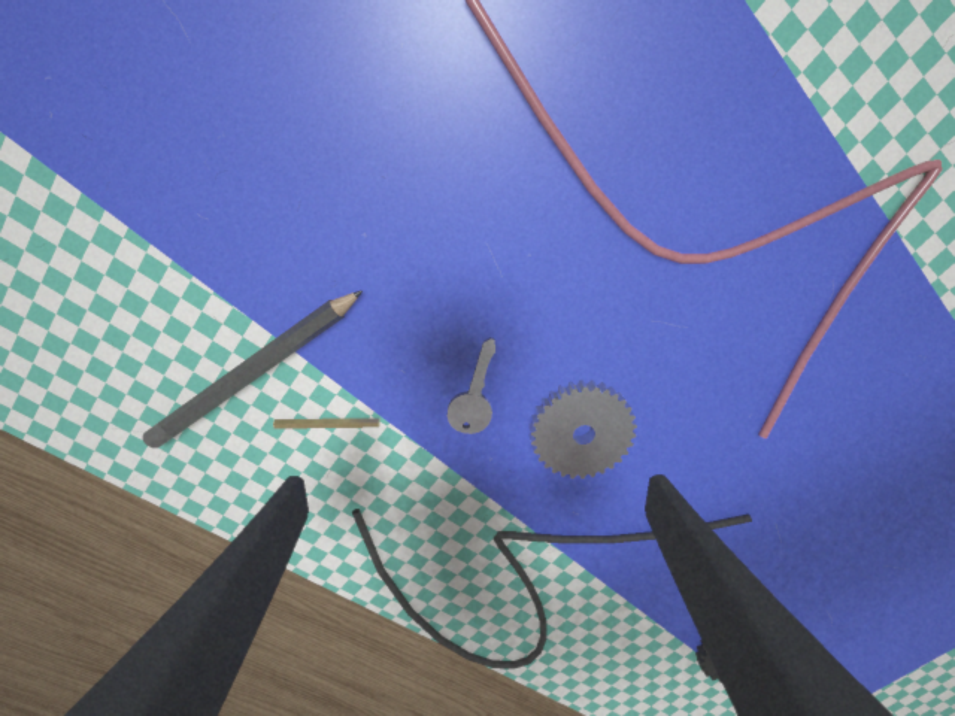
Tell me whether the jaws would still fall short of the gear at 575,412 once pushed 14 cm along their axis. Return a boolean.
false

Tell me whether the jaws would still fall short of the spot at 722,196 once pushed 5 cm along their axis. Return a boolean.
true

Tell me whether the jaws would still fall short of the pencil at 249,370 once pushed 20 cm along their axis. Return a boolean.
false

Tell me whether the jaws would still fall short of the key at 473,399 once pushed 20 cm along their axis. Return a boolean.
false

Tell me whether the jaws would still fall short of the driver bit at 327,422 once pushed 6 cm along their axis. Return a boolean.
true

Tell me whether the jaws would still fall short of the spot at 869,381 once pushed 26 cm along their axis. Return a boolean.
false

